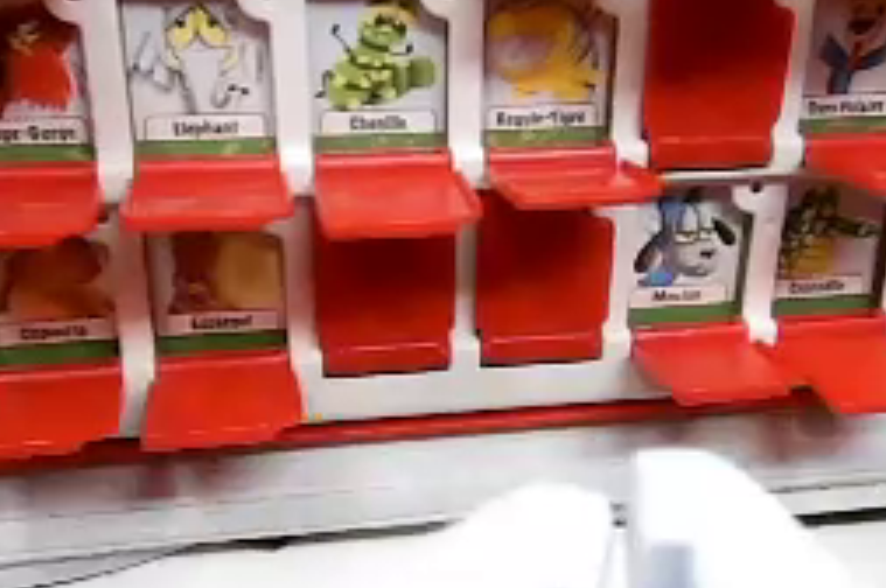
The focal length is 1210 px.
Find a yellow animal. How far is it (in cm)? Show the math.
Position in the image: (541, 47)
Opposite edges: (488, 47), (597, 47)
Size in pixels = 597 - 488 = 109 px
True size: about 2.1 cm
Depth = focal length * true size / size in pixels = 1210 * 2.1 / 109 = 23.3 cm
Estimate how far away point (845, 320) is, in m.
0.26
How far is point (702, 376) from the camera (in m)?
0.24
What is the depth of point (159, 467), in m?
0.24
